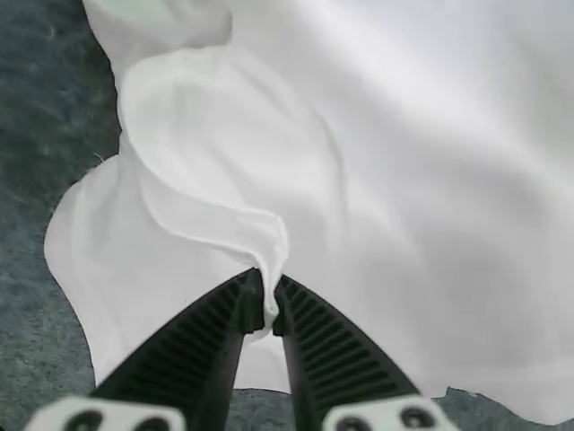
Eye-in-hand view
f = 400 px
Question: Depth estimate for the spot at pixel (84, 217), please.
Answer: 15.5cm.

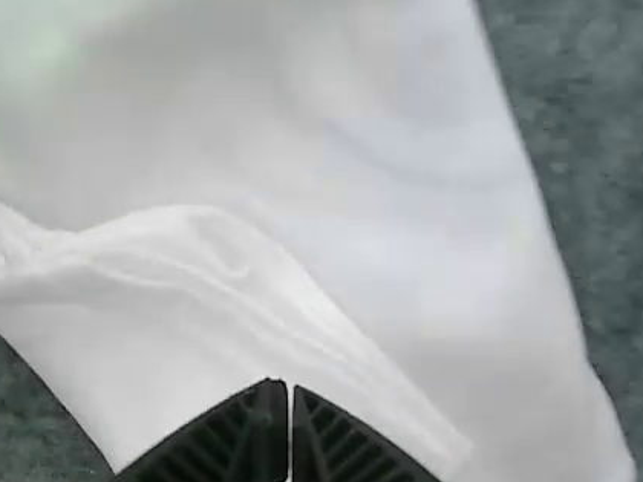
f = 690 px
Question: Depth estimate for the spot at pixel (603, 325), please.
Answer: 19.6cm.

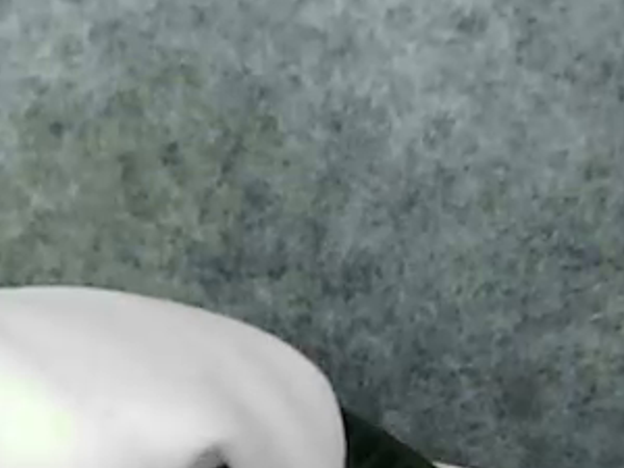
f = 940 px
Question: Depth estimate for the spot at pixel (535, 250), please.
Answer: 12.3cm.

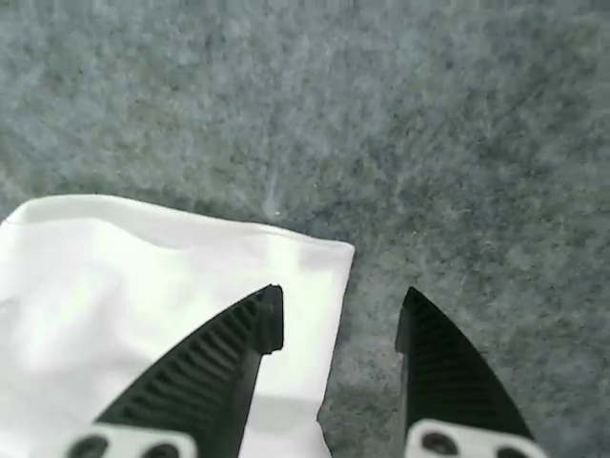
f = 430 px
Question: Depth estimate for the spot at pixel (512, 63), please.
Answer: 11.9cm.

